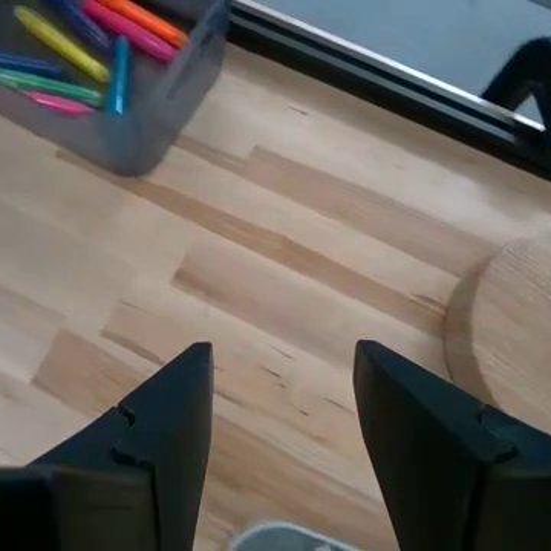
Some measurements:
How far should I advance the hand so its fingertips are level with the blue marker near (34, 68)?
0.272 m.
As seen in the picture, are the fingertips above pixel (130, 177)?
No.
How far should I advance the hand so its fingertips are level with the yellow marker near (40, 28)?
0.293 m.
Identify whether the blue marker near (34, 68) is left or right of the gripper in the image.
Left.
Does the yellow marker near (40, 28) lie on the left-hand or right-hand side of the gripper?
Left.
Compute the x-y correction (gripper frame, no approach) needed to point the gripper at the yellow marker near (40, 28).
Left by 0.155 m, up by 0.099 m.
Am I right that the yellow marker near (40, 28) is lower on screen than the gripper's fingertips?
No.
